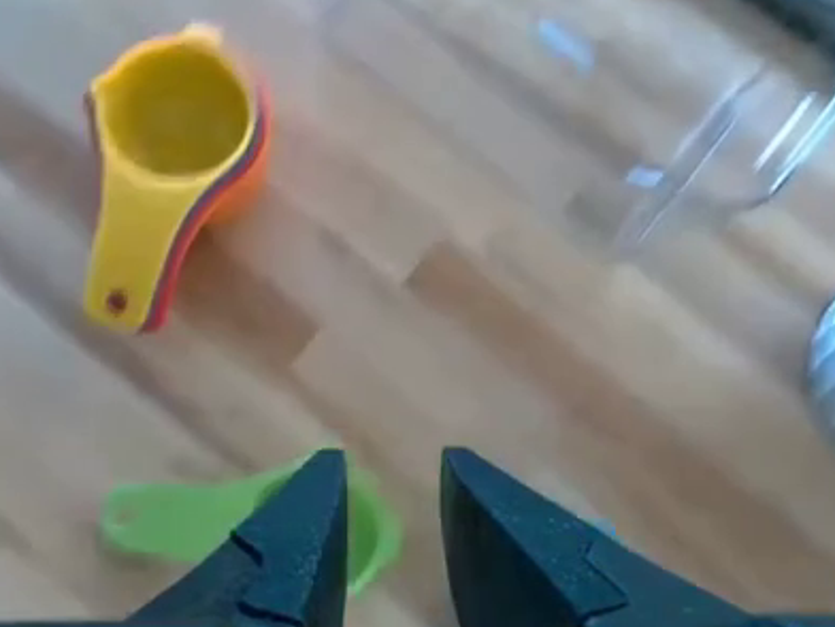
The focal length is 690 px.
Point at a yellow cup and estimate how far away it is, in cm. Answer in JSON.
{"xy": [177, 109], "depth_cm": 34.3}
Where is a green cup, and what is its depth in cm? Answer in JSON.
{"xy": [162, 519], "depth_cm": 32.5}
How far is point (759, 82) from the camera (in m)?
0.410
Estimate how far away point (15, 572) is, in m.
0.340
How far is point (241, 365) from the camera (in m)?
0.363
